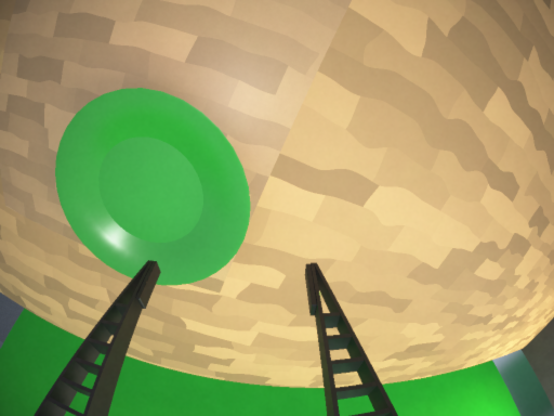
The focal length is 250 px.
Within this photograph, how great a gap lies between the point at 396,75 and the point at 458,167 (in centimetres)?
10.4

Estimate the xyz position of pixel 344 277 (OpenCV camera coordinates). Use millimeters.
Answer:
(67, 69, 236)

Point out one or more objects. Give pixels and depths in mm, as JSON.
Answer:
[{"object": "plate", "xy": [153, 185], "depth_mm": 170}]

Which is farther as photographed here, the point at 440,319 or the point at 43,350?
the point at 43,350

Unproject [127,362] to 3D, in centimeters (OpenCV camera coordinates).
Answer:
(-34.9, 35.9, 43.7)

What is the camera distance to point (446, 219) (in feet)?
0.691

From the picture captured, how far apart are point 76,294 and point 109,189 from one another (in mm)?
186

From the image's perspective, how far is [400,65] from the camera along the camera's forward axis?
0.142 meters

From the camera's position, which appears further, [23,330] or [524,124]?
[23,330]

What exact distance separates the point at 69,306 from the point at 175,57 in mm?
341

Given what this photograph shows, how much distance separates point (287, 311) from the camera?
256 millimetres

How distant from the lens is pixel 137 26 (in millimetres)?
117

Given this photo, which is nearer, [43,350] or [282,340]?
[282,340]

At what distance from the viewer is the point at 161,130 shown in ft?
0.484

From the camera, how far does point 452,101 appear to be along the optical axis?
15.4 centimetres

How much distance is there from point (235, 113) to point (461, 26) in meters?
0.192

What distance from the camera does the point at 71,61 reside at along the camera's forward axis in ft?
0.390

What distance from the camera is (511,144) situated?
17.3cm
